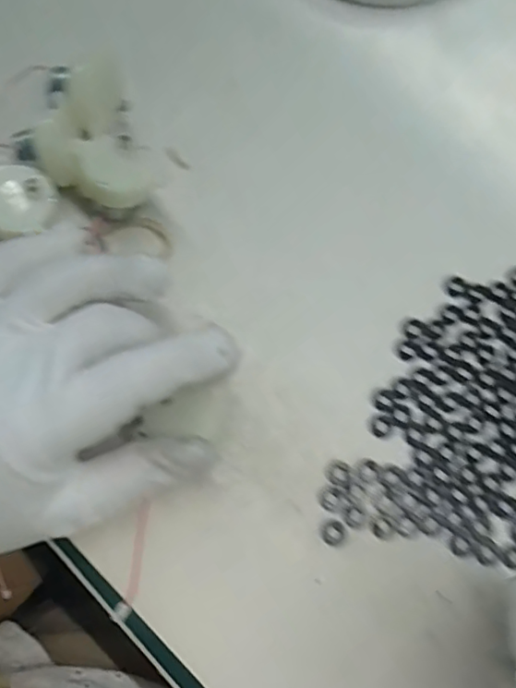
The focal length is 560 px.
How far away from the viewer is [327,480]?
0.792 ft

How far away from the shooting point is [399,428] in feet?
0.826

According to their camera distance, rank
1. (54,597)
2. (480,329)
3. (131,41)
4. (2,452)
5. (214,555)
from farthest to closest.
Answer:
(54,597), (131,41), (480,329), (214,555), (2,452)

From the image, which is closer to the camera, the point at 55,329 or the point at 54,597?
the point at 55,329

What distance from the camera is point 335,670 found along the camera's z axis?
0.718 feet

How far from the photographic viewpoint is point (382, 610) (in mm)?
225

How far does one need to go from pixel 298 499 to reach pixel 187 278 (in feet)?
0.358

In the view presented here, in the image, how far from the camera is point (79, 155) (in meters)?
0.245

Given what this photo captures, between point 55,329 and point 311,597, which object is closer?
point 55,329

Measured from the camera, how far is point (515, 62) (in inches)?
12.69

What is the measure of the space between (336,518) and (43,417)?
5.10 inches

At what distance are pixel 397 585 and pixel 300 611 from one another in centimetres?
4.1

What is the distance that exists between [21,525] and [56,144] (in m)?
0.160

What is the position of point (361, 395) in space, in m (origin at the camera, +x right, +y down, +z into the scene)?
(0.045, 0.025, 0.254)

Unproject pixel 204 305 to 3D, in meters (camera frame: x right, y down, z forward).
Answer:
(-0.025, -0.016, 0.249)

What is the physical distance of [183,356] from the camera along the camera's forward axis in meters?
0.204

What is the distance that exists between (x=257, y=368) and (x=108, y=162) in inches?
4.40

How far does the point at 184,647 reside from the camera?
0.215 metres

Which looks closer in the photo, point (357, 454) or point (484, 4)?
point (357, 454)

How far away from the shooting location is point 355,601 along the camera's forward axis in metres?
0.226

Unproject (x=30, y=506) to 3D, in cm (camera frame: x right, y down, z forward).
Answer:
(-8.2, 5.9, 18.8)

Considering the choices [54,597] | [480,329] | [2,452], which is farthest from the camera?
[54,597]

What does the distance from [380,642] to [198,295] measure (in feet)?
0.537
